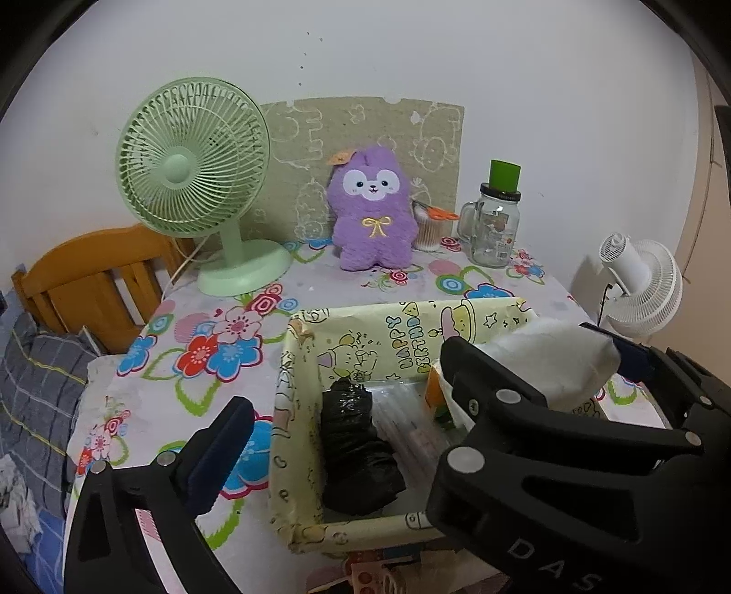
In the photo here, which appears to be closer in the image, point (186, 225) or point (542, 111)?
point (186, 225)

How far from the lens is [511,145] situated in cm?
45.4

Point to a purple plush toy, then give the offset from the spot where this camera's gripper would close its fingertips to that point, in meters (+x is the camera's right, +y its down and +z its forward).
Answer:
(373, 210), offset (0.007, -0.202, 0.282)

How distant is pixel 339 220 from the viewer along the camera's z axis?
433 mm

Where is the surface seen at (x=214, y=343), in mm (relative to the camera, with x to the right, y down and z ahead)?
(-194, 31, 316)

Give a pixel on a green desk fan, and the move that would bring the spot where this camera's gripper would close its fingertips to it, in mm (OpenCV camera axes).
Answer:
(197, 174), offset (-197, -201, 117)

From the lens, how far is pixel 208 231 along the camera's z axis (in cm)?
32.5

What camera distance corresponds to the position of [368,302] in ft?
1.262

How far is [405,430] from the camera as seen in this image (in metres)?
0.223

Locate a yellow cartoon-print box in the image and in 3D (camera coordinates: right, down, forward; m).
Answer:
(299, 411), at (-0.042, 0.056, 0.161)

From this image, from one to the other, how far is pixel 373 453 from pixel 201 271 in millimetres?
423

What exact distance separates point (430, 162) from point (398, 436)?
48.9cm

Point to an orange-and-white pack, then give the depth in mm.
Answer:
[434, 398], 212 mm

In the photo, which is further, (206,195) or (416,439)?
(206,195)

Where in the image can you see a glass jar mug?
(496,224)

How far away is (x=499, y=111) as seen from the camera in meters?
0.407

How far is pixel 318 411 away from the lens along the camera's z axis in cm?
21.3

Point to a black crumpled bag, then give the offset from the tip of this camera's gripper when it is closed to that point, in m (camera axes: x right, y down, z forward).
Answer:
[357,453], offset (-0.008, 0.059, 0.052)

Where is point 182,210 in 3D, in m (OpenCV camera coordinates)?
(-0.230, -0.134, 0.272)

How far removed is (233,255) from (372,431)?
371 mm

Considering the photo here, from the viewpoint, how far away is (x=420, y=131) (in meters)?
0.439

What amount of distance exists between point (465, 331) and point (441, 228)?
0.322m

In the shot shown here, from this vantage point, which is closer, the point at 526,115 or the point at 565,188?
the point at 526,115
